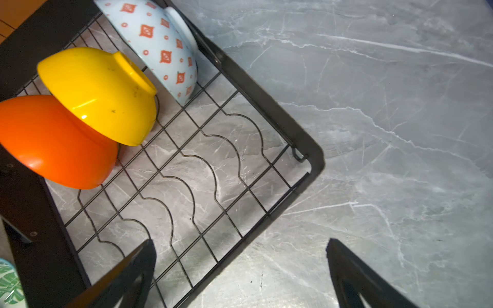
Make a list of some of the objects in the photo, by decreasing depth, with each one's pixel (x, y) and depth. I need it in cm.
- yellow bowl: [108, 93]; 15.9 cm
- orange bowl: [41, 133]; 15.3 cm
- white patterned bowl: [160, 36]; 15.2 cm

